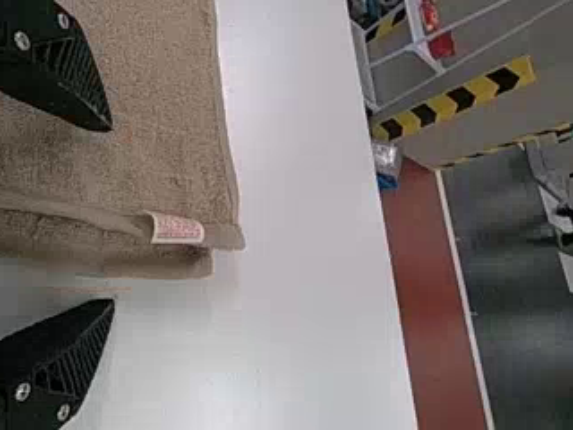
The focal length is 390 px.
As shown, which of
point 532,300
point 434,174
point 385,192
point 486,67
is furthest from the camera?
point 532,300

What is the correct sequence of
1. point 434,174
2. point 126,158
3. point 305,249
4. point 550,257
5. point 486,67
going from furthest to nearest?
point 550,257, point 434,174, point 486,67, point 305,249, point 126,158

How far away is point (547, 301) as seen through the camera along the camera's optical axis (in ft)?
14.80

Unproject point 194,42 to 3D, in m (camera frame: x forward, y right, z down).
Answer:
(0.280, -0.068, -0.127)

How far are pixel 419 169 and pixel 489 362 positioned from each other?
148.8 cm

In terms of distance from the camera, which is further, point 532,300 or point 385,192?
point 532,300

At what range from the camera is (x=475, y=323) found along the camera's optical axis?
2904 mm

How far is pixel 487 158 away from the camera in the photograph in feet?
14.09

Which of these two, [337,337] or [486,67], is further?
[486,67]

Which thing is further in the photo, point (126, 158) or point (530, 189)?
point (530, 189)

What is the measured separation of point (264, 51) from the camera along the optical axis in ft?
1.12

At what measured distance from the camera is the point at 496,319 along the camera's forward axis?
3.24m

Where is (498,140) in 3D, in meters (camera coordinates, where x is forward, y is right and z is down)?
(2.420, 1.271, -0.449)

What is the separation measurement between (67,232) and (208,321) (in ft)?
0.33

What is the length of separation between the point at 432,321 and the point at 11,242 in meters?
2.62

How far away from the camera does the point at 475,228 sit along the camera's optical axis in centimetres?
346.1

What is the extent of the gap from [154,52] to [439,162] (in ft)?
8.76

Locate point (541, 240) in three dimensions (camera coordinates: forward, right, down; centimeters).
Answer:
(511.2, 320.8, 32.8)

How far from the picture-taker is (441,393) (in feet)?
7.69

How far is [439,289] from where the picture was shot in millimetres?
2669

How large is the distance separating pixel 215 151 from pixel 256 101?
0.07m

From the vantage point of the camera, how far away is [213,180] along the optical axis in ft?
0.86

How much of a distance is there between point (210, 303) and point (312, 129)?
0.632 ft
